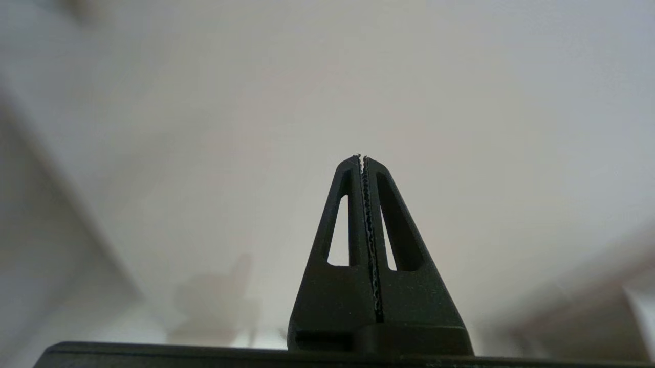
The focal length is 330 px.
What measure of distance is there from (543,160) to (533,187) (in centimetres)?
5.0

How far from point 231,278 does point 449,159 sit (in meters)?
0.430

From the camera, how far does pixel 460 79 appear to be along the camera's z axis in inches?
11.78

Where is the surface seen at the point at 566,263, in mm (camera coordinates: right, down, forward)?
(423, 143, 587)

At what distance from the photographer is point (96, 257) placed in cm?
95.4

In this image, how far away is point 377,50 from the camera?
27.8 cm

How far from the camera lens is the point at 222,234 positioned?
0.485 m

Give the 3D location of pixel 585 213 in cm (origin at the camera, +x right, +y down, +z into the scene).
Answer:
(35.7, 4.1, 45.9)

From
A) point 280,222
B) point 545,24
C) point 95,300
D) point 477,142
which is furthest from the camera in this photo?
point 95,300

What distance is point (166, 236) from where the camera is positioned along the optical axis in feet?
1.603

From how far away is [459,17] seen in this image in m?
0.258

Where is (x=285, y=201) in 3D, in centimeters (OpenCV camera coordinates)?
(-6.0, 2.2, 43.2)

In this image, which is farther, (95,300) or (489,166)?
(95,300)

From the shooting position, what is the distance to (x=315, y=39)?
10.63 inches

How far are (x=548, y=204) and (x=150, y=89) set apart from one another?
49.6cm

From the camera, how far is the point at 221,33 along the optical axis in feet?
0.869

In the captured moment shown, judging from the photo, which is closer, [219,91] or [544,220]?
[219,91]

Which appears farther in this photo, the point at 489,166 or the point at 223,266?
the point at 223,266

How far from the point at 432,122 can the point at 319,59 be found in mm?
133

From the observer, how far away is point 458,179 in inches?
15.82

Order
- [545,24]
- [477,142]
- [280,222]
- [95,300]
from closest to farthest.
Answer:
[545,24]
[477,142]
[280,222]
[95,300]

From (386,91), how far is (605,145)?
259mm

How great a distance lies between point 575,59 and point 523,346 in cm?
98.1
